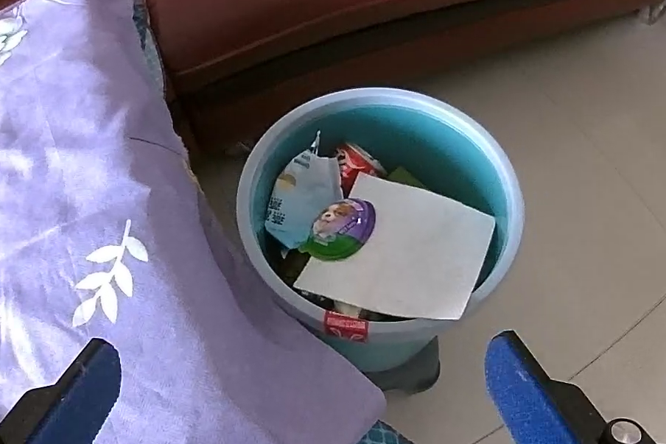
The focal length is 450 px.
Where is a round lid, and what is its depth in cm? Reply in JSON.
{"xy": [342, 230], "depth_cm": 35.2}
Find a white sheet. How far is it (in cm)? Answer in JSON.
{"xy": [420, 255], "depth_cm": 34.1}
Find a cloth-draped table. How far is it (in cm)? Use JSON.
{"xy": [29, 196], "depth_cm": 31.1}
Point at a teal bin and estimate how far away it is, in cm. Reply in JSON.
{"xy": [512, 189], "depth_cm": 33.8}
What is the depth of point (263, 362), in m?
0.262
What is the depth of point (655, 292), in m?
0.667
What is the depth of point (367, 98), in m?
0.407
